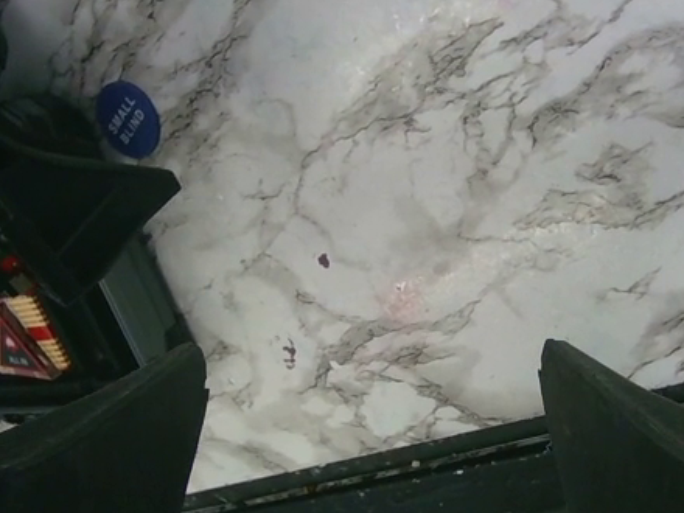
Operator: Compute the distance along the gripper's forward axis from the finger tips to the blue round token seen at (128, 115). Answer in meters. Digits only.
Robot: 0.239
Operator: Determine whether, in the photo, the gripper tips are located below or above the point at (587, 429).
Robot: above
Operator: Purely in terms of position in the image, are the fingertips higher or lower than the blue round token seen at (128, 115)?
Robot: lower
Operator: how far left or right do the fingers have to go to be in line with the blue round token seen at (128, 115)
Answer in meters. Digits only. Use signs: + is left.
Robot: 0.160
